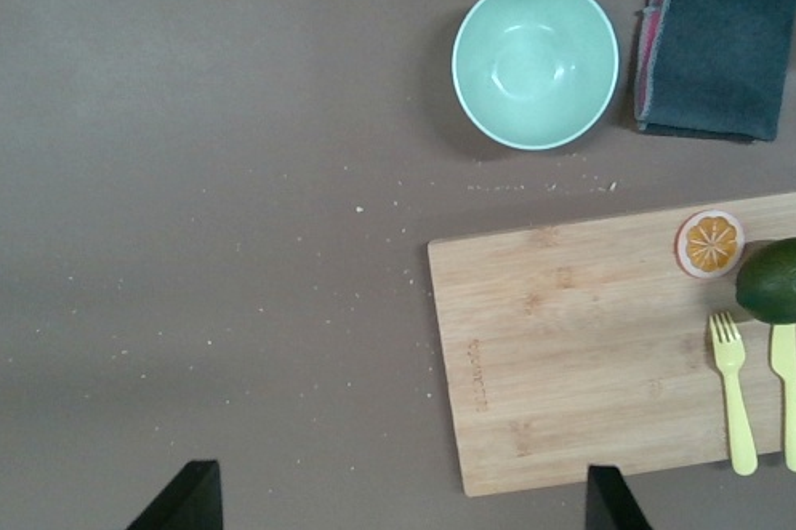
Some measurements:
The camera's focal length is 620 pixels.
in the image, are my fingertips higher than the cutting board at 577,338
No.
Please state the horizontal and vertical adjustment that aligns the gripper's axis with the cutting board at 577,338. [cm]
12.2 centimetres to the right and 5.5 centimetres down.
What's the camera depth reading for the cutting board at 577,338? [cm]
About 52.8 centimetres.
